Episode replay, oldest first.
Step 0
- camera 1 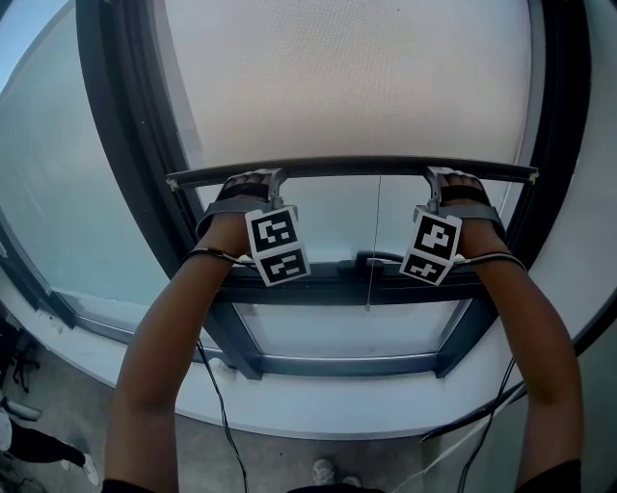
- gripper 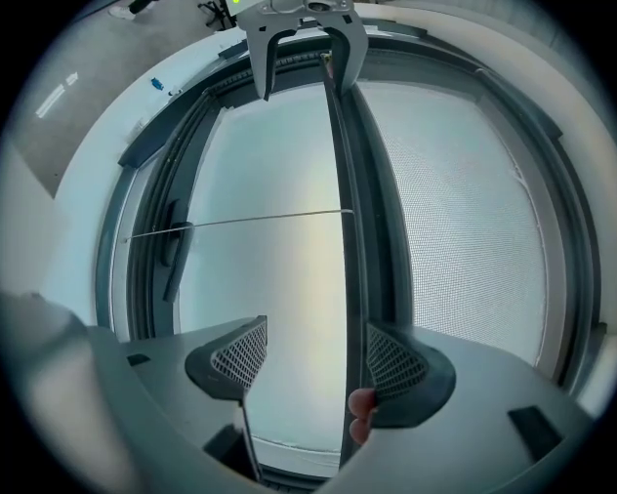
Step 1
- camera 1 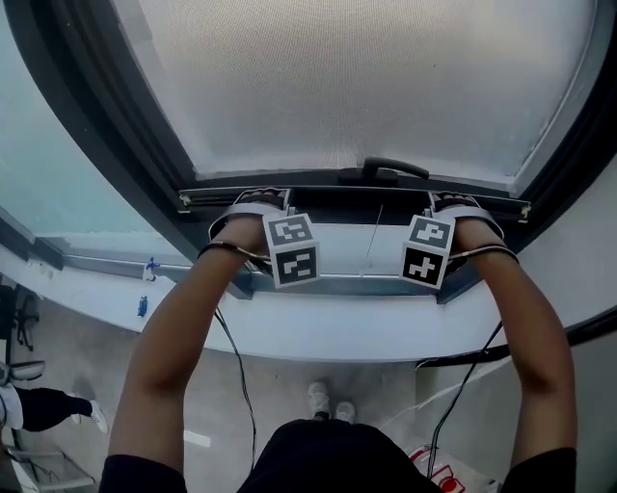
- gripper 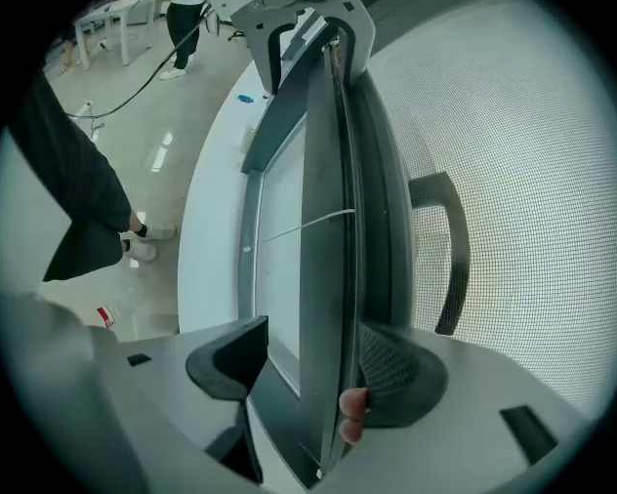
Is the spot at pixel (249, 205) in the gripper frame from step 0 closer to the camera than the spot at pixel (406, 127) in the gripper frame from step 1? No
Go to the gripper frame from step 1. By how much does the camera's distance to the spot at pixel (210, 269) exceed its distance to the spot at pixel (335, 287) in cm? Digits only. 52.5
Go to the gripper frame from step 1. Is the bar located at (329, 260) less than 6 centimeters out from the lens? No
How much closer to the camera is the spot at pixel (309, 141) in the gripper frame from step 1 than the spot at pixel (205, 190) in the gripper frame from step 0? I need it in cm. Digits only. 8.2
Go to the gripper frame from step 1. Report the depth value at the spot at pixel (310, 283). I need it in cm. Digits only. 13.5
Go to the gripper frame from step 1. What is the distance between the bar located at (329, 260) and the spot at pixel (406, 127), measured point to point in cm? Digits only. 17.2
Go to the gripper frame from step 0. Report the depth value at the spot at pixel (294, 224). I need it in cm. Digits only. 19.0
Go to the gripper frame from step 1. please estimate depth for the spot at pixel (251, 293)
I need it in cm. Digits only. 70.0
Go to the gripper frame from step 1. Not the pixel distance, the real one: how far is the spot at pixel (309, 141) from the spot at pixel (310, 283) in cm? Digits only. 16.6
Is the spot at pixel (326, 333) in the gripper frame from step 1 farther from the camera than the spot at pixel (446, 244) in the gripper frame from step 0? No
